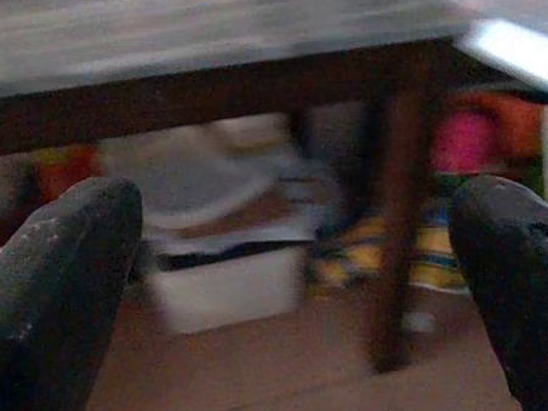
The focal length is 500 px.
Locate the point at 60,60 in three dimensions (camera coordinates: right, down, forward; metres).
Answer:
(-0.218, -0.148, 0.490)

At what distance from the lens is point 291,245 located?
994mm

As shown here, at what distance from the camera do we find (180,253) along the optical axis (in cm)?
93.9

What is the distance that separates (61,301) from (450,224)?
0.07 m

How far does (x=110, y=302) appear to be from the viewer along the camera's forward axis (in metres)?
0.09

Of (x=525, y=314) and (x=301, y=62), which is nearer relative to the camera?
(x=525, y=314)

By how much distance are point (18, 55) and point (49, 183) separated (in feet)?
1.95

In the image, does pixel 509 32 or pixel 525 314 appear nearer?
pixel 525 314

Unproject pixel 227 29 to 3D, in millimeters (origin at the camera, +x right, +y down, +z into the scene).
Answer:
(-53, -202, 553)

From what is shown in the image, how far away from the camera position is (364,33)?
0.53 meters

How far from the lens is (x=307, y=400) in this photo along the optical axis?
3.132 feet

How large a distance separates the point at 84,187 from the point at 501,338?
0.248 feet

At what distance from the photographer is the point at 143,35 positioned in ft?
1.78

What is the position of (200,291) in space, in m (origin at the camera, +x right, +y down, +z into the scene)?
(-0.147, 0.172, 1.001)

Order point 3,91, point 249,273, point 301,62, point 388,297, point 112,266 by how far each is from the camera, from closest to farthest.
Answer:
point 112,266
point 3,91
point 301,62
point 388,297
point 249,273

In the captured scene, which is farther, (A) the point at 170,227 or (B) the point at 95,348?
(A) the point at 170,227

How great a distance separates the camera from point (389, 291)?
0.86m

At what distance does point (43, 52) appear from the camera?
0.51 meters

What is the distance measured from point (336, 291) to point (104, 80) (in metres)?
0.83

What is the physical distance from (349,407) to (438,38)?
0.69 meters

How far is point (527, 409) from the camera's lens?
0.07 meters

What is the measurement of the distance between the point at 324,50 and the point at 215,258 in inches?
21.32

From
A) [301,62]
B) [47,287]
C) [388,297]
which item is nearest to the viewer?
[47,287]
